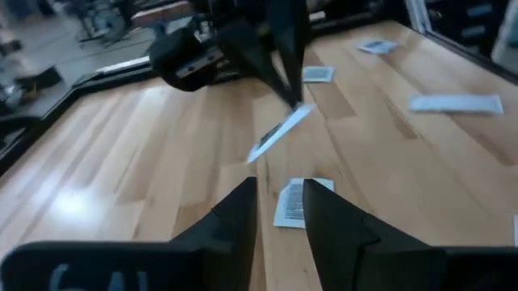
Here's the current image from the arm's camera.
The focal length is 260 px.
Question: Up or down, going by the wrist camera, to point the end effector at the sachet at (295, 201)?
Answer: Seen from the hand camera, aiming at the sachet at (295, 201) calls for a shift down.

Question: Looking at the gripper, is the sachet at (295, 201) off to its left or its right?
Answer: In this image, the sachet at (295, 201) sits on the gripper's right.

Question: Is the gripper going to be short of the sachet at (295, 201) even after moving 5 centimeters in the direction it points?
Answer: yes

